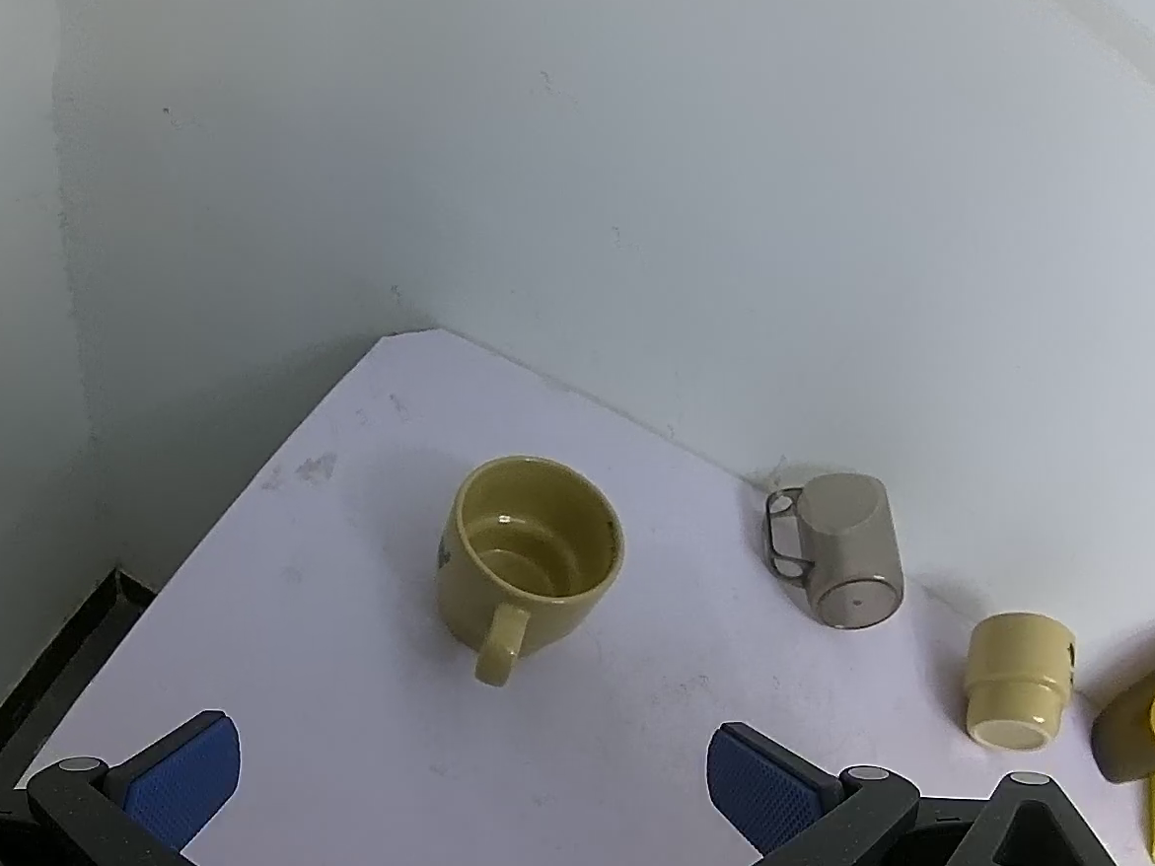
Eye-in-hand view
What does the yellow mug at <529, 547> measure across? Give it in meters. 0.102
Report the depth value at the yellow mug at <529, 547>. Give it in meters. 0.407
